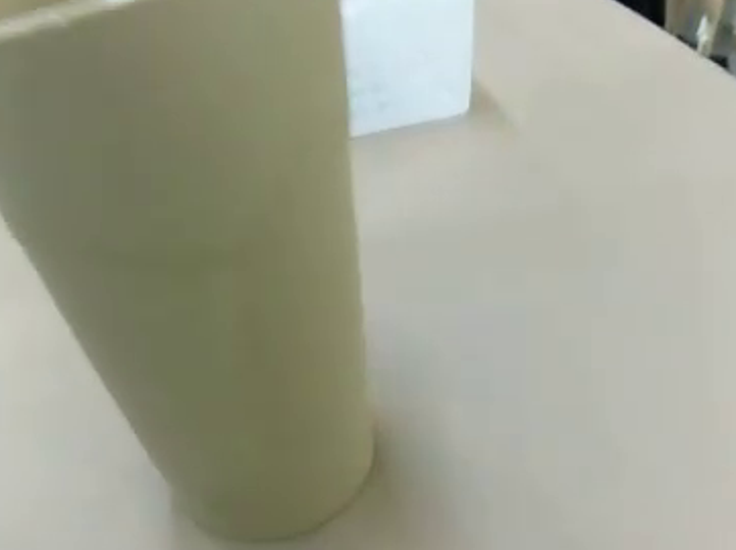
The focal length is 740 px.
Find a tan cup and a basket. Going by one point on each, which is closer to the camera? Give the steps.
Tan cup: at (141, 80), depth ≈ 10.5 cm
Basket: at (408, 1), depth ≈ 32.4 cm
Comparison: 10.5 < 32.4
Closer to the camera: tan cup
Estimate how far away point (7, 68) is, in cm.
10.0
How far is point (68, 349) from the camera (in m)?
0.292
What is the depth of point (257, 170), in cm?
12.6
